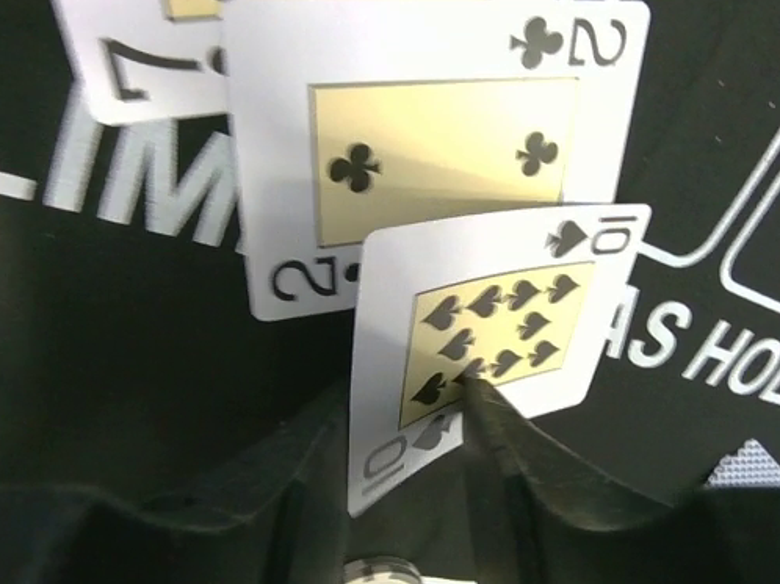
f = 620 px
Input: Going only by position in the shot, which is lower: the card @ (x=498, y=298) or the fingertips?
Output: In the shot, the fingertips appear lower than the card @ (x=498, y=298).
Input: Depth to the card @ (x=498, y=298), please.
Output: The camera's distance to the card @ (x=498, y=298) comes out to 0.140 metres.
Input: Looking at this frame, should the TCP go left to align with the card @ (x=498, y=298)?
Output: no
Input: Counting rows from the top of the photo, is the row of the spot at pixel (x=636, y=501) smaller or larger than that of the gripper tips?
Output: The row number is larger for the spot at pixel (x=636, y=501).
